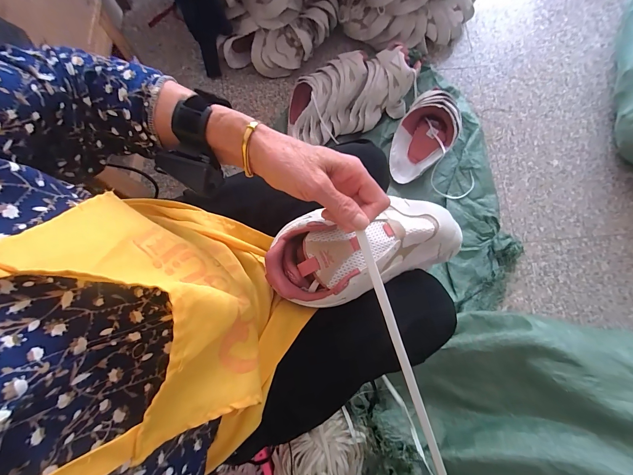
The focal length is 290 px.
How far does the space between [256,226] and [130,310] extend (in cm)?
19.0

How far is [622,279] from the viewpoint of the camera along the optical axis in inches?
32.99

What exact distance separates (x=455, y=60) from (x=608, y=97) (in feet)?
1.772

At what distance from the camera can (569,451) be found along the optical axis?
0.533m

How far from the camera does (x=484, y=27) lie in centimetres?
108.9

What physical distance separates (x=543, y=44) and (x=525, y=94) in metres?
0.242

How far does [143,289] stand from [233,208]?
174 millimetres

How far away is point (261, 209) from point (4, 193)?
0.233m

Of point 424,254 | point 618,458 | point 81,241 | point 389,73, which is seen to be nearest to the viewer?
point 81,241

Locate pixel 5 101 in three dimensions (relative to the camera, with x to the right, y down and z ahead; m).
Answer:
(-0.232, -0.101, 0.215)

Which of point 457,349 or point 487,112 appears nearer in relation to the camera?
point 457,349

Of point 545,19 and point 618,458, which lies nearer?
point 618,458

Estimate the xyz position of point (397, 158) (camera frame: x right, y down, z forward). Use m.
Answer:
(0.246, -0.238, 0.874)

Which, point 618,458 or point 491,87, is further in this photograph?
point 491,87

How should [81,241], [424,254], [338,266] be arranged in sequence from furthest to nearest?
[424,254], [338,266], [81,241]

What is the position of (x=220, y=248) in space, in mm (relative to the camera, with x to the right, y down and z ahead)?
(-116, 13, 351)

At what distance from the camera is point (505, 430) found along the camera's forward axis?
59.8 cm

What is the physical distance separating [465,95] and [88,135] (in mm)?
1084

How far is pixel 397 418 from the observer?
648mm

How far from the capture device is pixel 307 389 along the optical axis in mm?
361

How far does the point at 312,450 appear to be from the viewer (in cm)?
62.0

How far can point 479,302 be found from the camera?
2.610 feet

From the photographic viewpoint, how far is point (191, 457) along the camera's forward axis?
0.796 feet
